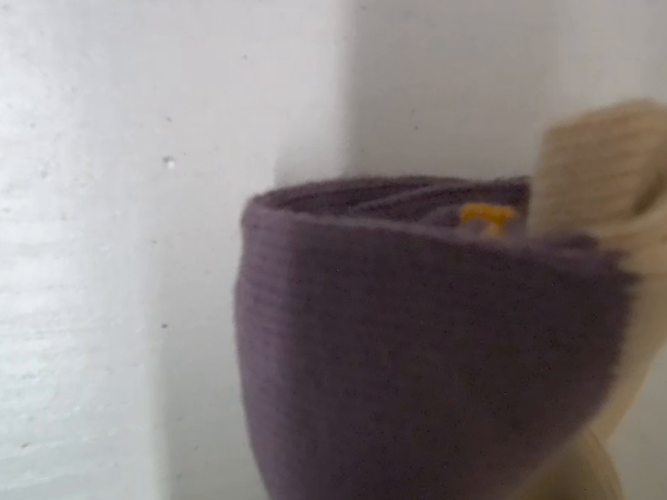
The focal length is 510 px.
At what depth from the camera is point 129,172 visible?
9.1 cm

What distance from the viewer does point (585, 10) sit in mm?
103

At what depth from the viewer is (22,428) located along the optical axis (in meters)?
0.098

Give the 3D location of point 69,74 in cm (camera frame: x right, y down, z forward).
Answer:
(-4.3, -2.7, 8.6)

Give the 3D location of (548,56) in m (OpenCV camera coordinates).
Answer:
(0.045, -0.038, 0.103)

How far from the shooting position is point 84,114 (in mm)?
87

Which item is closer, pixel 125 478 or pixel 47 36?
pixel 47 36

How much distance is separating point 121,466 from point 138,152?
0.191 feet

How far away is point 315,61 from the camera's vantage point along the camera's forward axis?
9.3 cm

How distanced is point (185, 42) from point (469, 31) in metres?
0.054

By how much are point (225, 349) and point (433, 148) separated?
0.057 metres

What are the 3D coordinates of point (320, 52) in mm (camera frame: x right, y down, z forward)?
(-2, -34, 93)

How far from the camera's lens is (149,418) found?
0.103 m

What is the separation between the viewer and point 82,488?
104mm

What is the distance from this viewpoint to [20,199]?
89 millimetres

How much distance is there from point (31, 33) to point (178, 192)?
32 mm

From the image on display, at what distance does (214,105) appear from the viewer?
0.300 ft

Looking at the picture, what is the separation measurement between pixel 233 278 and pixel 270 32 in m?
0.043

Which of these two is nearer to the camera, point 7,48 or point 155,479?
point 7,48

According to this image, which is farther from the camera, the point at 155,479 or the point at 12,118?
the point at 155,479

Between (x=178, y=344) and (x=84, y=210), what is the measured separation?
29 mm
